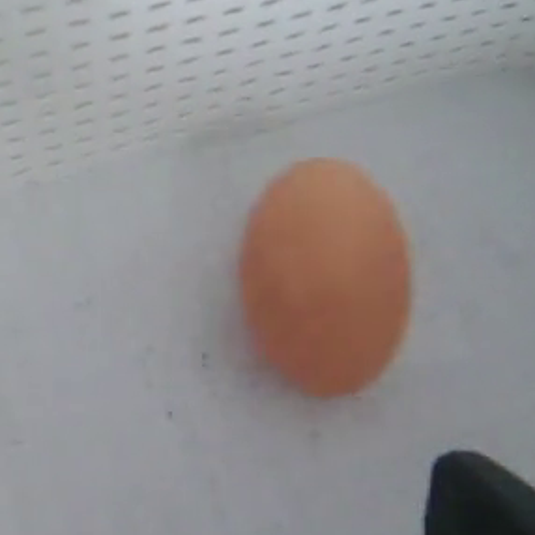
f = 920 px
> how wide the egg is? Reply in plain English.
That'd be about 4.1 cm.
